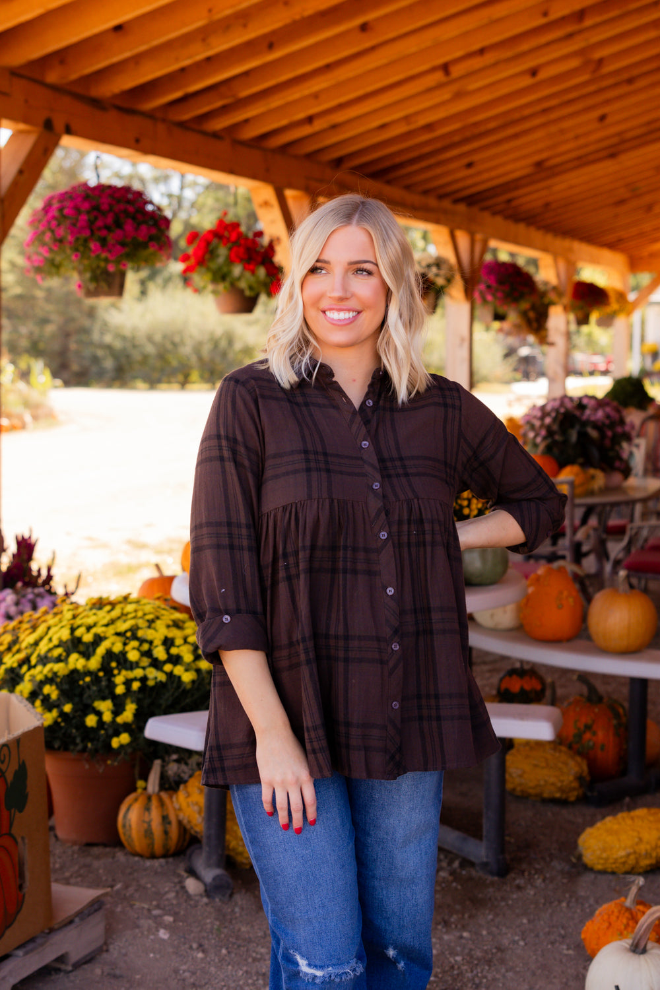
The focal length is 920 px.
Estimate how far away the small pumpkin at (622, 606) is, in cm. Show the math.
Edges: (598, 592), (645, 647)
True size ≈ 23.6 cm
Size in the image = √((645 - 598)² + (647 - 592)²) = 72 px
Distance from the camera = focal length × true size / size in the image = 920 × 23.6 / 72 = 301.6 cm
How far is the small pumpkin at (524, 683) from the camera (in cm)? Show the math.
Edges: (496, 686), (546, 686)
True size ≈ 18.0 cm
Size in the image = 546 - 496 = 50 px
Distance from the camera = focal length × true size / size in the image = 920 × 18.0 / 50 = 331.2 cm
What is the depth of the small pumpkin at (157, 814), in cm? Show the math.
Edges: (152, 765), (184, 848)
True size ≈ 26.6 cm
Size in the image = √((184 - 152)² + (848 - 765)²) = 89 px
Distance from the camera = focal length × true size / size in the image = 920 × 26.6 / 89 = 275.0 cm
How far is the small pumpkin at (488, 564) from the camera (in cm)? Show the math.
Edges: (462, 564), (508, 564)
True size ≈ 13.5 cm
Size in the image = 508 - 462 = 46 px
Distance from the camera = focal length × true size / size in the image = 920 × 13.5 / 46 = 270.0 cm
